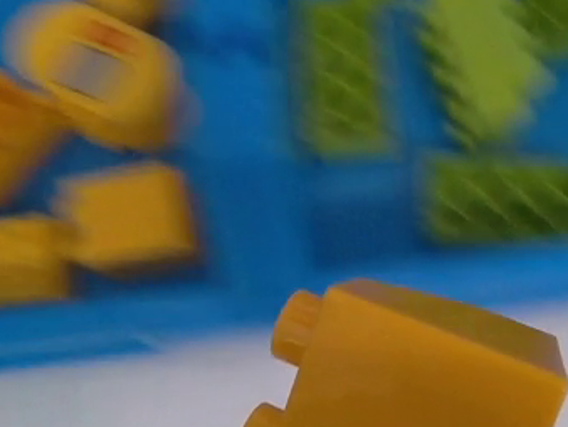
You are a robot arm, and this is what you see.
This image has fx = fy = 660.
[request] How far is the spot at [308, 131] beyond the spot at [226, 328] as seen from the camera?
A. 7.4 centimetres
B. 4.8 centimetres
C. 11.5 centimetres
D. 3.1 centimetres
[reply] B
[request] Camera distance of the spot at [220, 303]?
A. 13.8 centimetres
B. 5.9 centimetres
C. 9.0 centimetres
D. 21.0 centimetres
[reply] D
[request] distance from camera to the spot at [478, 4]?
A. 84.8 centimetres
B. 57.2 centimetres
C. 38.6 centimetres
D. 26.1 centimetres
[reply] D
[request] Estimate depth: the spot at [454, 212].
A. 36.3 centimetres
B. 24.8 centimetres
C. 16.9 centimetres
[reply] B
